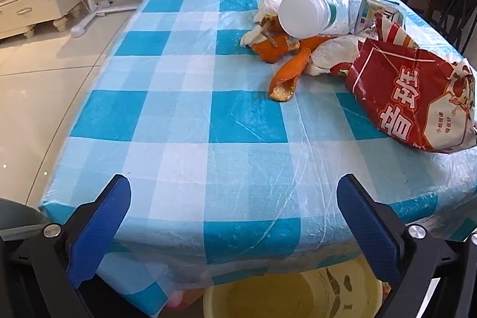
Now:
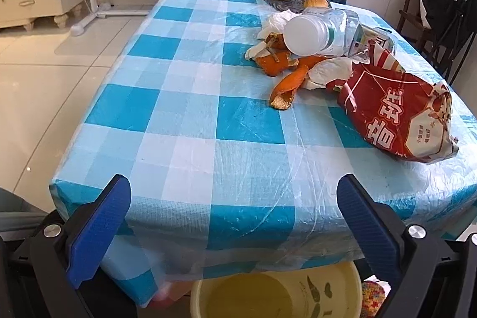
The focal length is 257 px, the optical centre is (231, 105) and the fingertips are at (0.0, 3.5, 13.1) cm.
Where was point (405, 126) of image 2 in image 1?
[422, 113]
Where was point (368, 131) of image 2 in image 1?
[381, 121]
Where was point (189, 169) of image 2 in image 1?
[178, 181]
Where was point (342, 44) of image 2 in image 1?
[346, 21]
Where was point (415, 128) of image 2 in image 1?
[434, 116]
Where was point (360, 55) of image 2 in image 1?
[367, 31]
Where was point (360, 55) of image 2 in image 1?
[367, 32]
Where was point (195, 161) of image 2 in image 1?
[186, 171]
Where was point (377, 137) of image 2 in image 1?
[391, 127]
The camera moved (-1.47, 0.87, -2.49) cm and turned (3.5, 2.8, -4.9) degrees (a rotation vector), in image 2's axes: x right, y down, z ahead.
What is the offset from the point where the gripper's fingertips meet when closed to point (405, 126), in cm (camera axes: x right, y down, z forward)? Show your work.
In image 1: (422, 113)
Lens distortion: significant, but it mostly cancels in the depth
Corrected for the turn = (422, 113) rotated by (-3.5, -2.8, 4.9) degrees = (402, 144)
Disparity in y = 144 - 126 = 18 px
Pixels from centre = 144 - 105 = 39 px
Depth = (focal length * move down - pixels from centre * move ahead) / disparity = (257 * 0.87 - 39 * (-2.49)) / 18 = (223.59 - (-97.11)) / 18 = 320.7 / 18 = 17.8 cm
Right of the camera ≈ 14.4 cm
Down from the camera ≈ 1.8 cm
Offset = (right, down, depth) - fingertips = (14.4, 1.8, 17.8) - (0.0, 3.5, 13.1) = (14.4, -1.7, 4.7) cm
Between the fingers? no
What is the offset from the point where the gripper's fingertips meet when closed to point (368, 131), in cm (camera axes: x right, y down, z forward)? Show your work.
In image 1: (381, 121)
Lens distortion: significant, but it mostly cancels in the depth
Corrected for the turn = (381, 121) rotated by (-3.5, -2.8, 4.9) degrees = (363, 148)
Disparity in y = 148 - 131 = 17 px
Pixels from centre = 148 - 105 = 43 px
Depth = (focal length * move down - pixels from centre * move ahead) / disparity = (257 * 0.87 - 43 * (-2.49)) / 17 = (223.59 - (-107.07)) / 17 = 330.66 / 17 = 19.5 cm
Right of the camera ≈ 11.6 cm
Down from the camera ≈ 2.2 cm
Offset = (right, down, depth) - fingertips = (11.6, 2.2, 19.5) - (0.0, 3.5, 13.1) = (11.6, -1.3, 6.4) cm
Between the fingers? no
